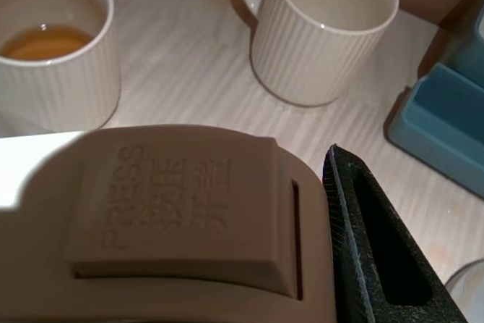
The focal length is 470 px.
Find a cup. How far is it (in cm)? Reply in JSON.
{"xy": [314, 55], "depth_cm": 33.8}
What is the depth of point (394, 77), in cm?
43.0
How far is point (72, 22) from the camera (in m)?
0.328
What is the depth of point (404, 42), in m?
0.452
